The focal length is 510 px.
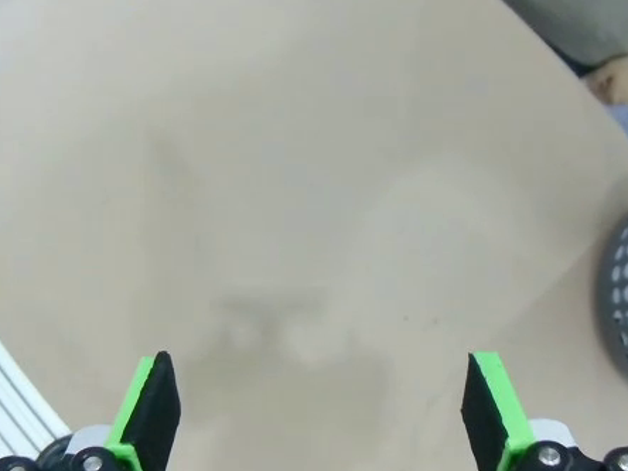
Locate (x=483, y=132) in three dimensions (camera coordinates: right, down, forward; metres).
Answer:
(0.157, -0.096, 0.456)

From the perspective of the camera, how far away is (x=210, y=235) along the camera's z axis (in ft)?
1.365

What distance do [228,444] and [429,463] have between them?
0.555ft

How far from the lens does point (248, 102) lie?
43.7 cm

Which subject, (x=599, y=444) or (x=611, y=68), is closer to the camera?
(x=599, y=444)

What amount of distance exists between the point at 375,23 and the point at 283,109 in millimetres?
128

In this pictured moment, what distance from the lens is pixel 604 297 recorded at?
0.422m

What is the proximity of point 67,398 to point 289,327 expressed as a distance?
198 millimetres

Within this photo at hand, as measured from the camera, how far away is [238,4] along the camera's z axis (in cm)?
45.2

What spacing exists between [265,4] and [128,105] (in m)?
0.159

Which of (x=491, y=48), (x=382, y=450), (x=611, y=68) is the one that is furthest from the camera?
(x=611, y=68)

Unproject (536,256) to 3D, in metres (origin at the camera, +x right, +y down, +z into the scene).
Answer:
(0.204, 0.020, 0.442)

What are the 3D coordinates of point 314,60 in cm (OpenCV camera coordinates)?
(0.0, -15.9, 45.0)

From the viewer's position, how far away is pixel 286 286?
0.416 meters

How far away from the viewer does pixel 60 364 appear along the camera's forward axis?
38.6 centimetres

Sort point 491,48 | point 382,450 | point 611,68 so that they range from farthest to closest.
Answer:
point 611,68 > point 491,48 > point 382,450

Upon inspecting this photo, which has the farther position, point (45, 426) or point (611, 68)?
point (611, 68)

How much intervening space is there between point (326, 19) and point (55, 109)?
10.43 inches

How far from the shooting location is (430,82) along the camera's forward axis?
45.8cm

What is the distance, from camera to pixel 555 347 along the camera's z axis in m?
0.430

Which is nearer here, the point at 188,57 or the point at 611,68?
the point at 188,57

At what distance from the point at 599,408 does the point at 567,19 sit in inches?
18.72

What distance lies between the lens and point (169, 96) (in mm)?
431
